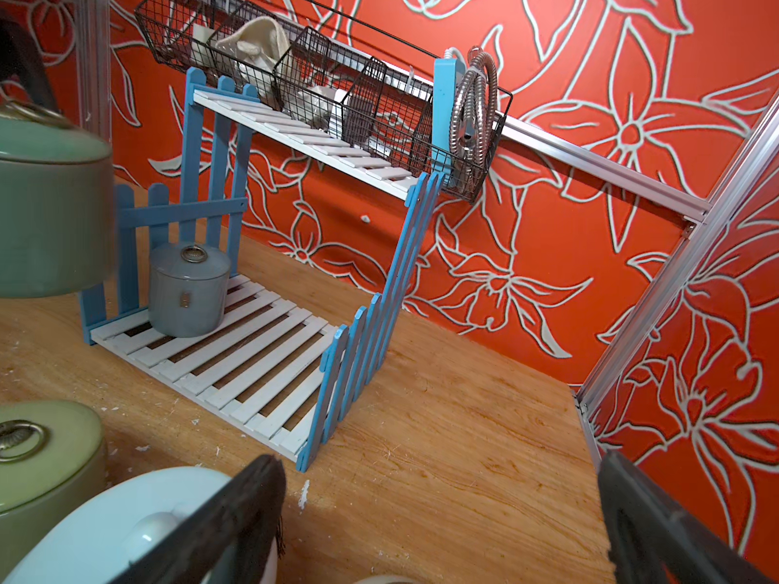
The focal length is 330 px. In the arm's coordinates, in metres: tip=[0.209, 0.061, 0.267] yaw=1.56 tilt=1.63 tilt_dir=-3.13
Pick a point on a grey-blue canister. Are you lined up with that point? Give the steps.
Grey-blue canister: at (188, 290)
Going straight down, the gripper lands: below the image
Offset right in the image ≈ -0.248 m
Offset up in the image ≈ 0.278 m
Image right, in the arm's axes = (cos(yaw), sin(yaw)) = (cos(1.56), sin(1.56)) = (0.011, 1.000)
Image up, in the arm's axes = (-sin(yaw), cos(yaw)) = (-1.000, 0.011)
Move = offset right · image right + offset up · image up = -0.248 · (0.011, 1.000) + 0.278 · (-1.000, 0.011) = (-0.281, -0.245) m
Target = tip + move = (0.209, 0.061) + (-0.281, -0.245) = (-0.072, -0.184) m
Length of the move = √((-0.281)² + (-0.245)²) = 0.373 m
Lined up (within 0.02 m)? 0.373 ≥ 0.02, so no
